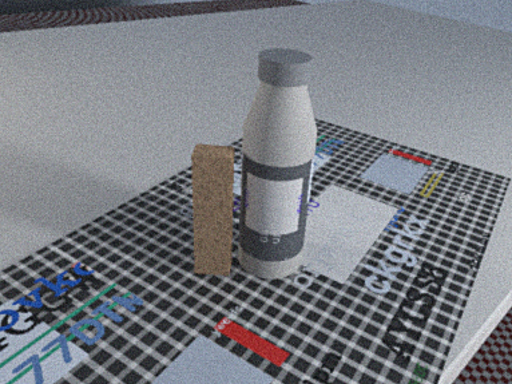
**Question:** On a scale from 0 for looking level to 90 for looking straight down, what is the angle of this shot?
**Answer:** 32°

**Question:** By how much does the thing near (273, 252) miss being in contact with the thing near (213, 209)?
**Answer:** 0.5 cm

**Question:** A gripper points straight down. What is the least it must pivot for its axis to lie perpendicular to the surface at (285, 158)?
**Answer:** 90°

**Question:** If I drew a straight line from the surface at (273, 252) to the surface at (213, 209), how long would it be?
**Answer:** 4.9 cm

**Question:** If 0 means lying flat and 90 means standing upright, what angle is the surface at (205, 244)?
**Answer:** 90°

